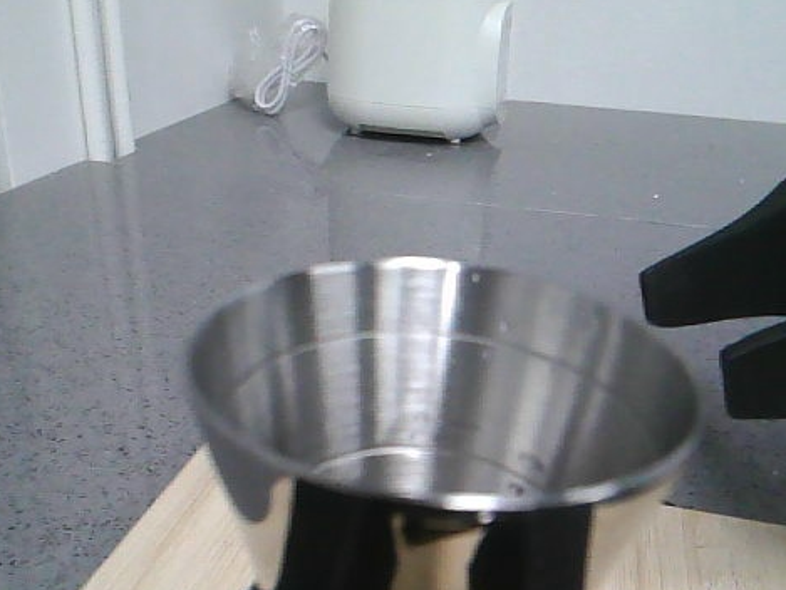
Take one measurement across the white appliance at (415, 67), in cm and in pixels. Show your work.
Physical size ≈ 20.4 cm
Endpoints: (329, 67), (505, 67)
Size in the image = 505 - 329 = 176 px
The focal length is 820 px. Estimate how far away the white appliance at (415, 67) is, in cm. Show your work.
Distance = focal length · physical size / size in the image = 820 · 20.4 / 176 = 95.0 cm
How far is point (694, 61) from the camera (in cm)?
120.6
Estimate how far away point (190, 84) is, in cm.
99.2
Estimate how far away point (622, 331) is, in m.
0.098
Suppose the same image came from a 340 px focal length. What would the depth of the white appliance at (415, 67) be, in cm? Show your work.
Distance = focal length · physical size / size in the image = 340 · 20.4 / 176 = 39.4 cm
